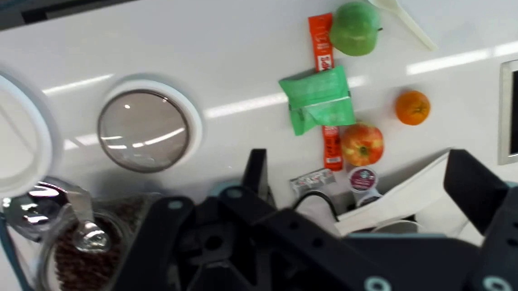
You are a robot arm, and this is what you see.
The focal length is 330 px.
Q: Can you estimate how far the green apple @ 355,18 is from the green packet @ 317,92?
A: Looks like 11.6cm.
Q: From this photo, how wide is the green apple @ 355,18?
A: Something like 6.0cm.
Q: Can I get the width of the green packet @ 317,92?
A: I'd estimate 9.4cm.
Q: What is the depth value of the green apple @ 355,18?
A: Looks like 43.1cm.
